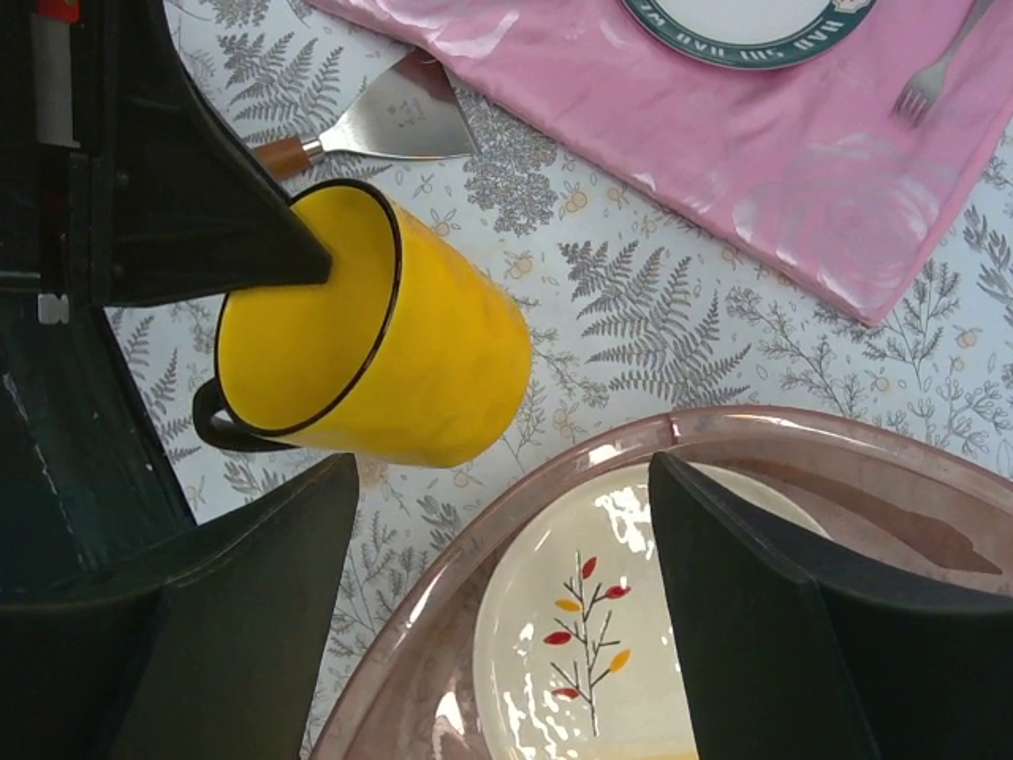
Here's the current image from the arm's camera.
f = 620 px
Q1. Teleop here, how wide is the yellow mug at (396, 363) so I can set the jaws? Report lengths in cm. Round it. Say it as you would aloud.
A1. ten centimetres

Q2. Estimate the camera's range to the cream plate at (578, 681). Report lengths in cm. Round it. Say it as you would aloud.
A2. thirty-two centimetres

